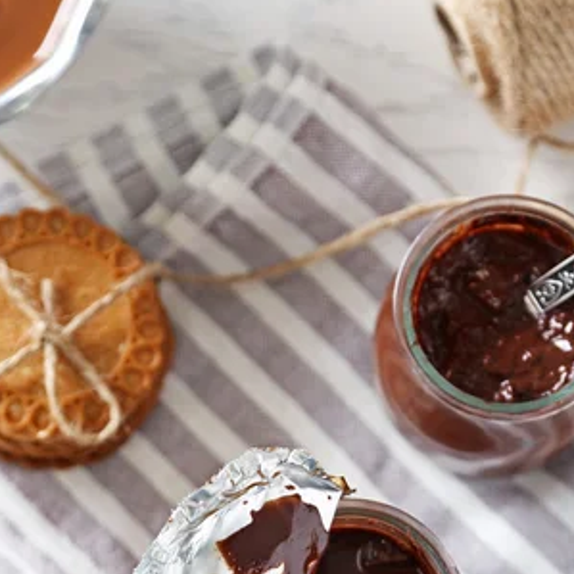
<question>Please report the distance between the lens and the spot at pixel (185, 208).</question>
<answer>26 in</answer>
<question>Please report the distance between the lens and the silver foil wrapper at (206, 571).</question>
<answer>22 in</answer>
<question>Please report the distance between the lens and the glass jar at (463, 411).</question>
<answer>23 in</answer>
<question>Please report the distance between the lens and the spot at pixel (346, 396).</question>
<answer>25 in</answer>
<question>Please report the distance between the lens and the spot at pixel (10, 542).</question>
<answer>25 in</answer>
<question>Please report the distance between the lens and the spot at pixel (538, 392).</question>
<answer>23 in</answer>
